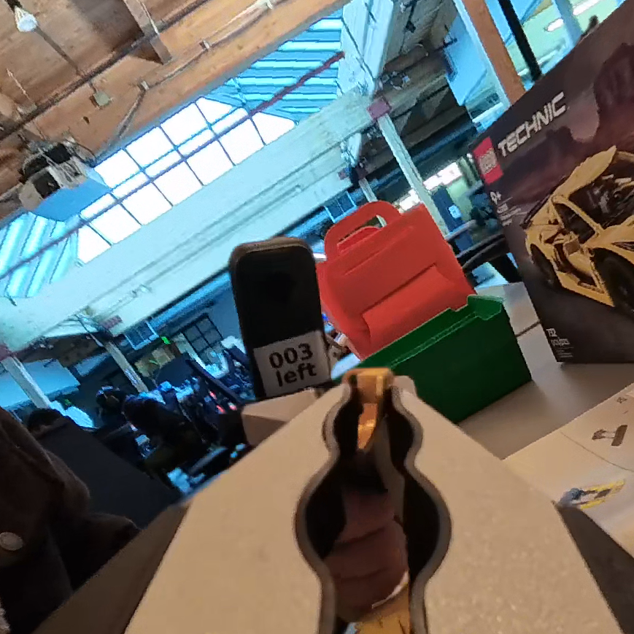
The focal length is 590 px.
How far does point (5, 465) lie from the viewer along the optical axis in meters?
0.429

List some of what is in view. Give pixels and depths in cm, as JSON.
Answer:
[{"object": "green bin", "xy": [444, 360], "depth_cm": 67.5}]

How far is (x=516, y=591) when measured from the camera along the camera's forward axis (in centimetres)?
7.1

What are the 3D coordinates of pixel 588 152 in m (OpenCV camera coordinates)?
(0.222, -0.126, 0.498)

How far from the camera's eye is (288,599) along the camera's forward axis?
73mm

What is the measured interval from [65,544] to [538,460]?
0.389m

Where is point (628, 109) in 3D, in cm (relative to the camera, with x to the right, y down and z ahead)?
(22.4, -14.1, 44.3)

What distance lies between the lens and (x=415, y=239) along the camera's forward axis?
1.261m

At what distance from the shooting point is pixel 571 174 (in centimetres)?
52.7

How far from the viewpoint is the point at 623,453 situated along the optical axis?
1.279 ft

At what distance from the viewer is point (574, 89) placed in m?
0.489

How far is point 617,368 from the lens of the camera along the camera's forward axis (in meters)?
0.561
